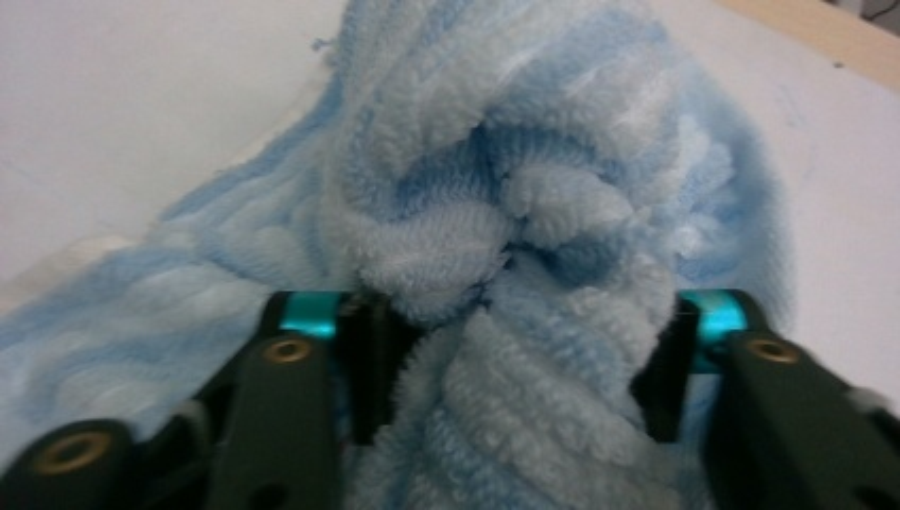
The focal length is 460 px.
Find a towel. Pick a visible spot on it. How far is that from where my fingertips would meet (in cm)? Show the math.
Where the fingertips would meet: pixel (485, 281), depth ≈ 11.2 cm
Towel: pixel (516, 177), depth ≈ 7.8 cm
Ahead = object depth − fingertip depth = 7.8 − 11.2 = -3.4 cm
Right of the fingertips ≈ 0.2 cm
Down from the fingertips ≈ -1.9 cm
Total distance = √(ahead² + right² + down²) = √((-3.4)² + 0.2² + (-1.9)²) = 3.9 cm
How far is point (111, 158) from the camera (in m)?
0.132
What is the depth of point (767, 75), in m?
0.178
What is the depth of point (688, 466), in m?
0.076
